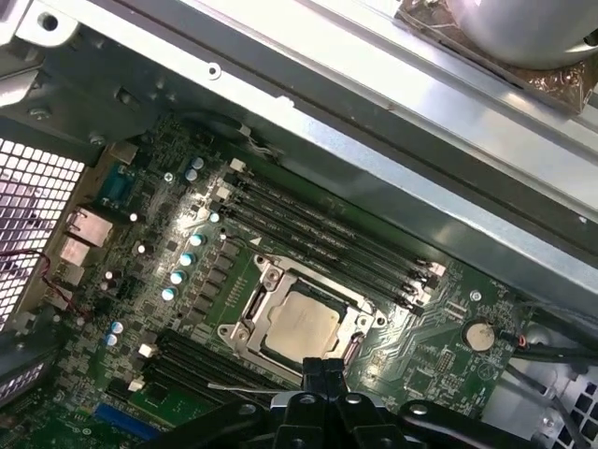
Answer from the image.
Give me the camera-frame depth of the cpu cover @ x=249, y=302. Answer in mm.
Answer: 250 mm
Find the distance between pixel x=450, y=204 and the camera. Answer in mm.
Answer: 110 mm
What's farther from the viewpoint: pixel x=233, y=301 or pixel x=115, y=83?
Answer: pixel x=233, y=301
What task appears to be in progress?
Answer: Working on a computer's internal hardware
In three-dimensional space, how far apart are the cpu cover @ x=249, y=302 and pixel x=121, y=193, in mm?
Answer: 115 mm
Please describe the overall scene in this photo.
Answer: The photo shows the inside of an open metal computer case, with a green circuit board fitted with a processor, black memory slots and various small components. A black gripper reaches in from the bottom edge towards the board. Perforated metal panels are visible at the left and lower right, and a rounded silver object sits outside the case at the upper right.
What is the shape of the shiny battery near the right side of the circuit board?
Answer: The battery is round, like a coin.
